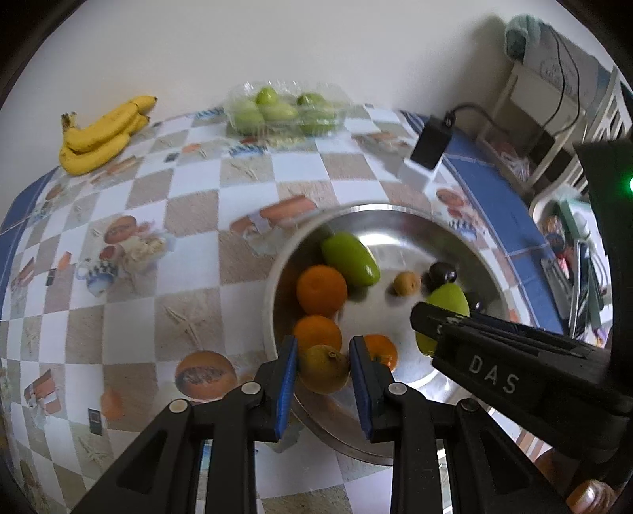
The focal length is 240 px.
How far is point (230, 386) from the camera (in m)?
0.166
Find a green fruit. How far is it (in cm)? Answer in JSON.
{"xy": [343, 252], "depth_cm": 20.0}
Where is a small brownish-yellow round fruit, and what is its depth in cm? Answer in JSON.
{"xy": [324, 368], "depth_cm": 11.3}
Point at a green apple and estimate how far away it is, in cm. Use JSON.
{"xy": [267, 95], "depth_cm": 31.2}
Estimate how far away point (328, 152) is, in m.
0.309
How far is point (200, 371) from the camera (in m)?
0.167
